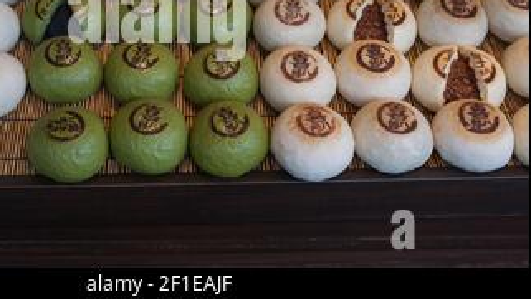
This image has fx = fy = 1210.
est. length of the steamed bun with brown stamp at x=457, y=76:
0.10 meters
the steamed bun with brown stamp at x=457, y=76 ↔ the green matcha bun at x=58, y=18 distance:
0.47 meters
